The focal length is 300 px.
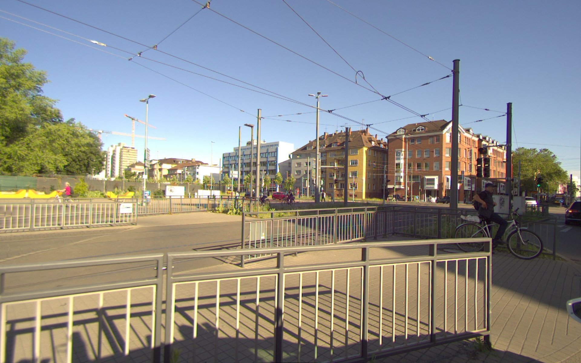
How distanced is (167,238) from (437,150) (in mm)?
76890

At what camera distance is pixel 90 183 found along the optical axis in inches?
1609

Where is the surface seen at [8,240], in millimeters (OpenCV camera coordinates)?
(-7085, 1363, 7428)

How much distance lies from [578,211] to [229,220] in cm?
1890

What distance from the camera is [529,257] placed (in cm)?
680

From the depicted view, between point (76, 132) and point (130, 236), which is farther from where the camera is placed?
point (76, 132)

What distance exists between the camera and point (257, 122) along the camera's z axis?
1941 cm

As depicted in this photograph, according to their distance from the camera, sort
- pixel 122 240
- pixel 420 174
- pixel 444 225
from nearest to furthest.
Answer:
pixel 122 240
pixel 444 225
pixel 420 174

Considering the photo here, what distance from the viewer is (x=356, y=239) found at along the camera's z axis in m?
8.64

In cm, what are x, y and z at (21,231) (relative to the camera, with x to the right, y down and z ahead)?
(-777, 132, 852)

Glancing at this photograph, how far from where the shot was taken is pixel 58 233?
8458 mm

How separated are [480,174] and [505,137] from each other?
2.30 metres

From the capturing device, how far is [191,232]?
9.43 meters

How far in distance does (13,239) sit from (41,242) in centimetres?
104

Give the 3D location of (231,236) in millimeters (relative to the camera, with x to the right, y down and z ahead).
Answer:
(-1813, 1498, 8832)

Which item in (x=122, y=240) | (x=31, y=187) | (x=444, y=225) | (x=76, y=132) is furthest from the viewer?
(x=76, y=132)

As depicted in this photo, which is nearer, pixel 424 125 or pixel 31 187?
pixel 31 187

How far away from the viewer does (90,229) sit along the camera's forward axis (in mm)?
9431

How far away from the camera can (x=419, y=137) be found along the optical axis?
7666cm

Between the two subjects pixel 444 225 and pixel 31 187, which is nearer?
pixel 444 225

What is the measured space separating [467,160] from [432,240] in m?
77.8

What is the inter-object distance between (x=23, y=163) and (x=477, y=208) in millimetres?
58986

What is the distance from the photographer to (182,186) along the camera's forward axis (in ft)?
157
